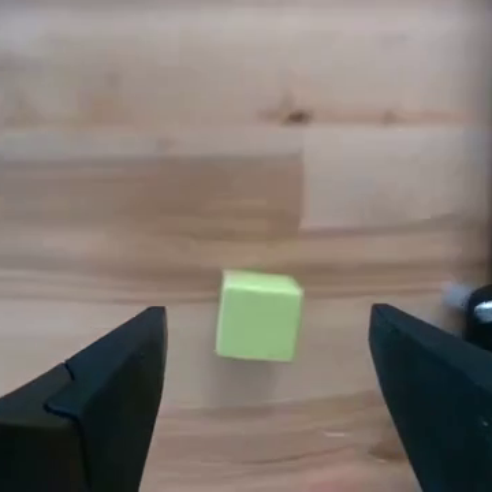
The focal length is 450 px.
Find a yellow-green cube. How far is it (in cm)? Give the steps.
Position in the image: (261, 317)
Opposite edges: (217, 312), (299, 320)
Apparent size = √((299 − 217)² + (320 − 312)²) = 82 px
Physical size ≈ 3.2 cm
Depth = focal length × physical size / apparent size = 450 × 3.2 / 82 = 17.6 cm
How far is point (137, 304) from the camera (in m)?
0.203
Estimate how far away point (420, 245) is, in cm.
20.8
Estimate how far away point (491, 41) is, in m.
0.198
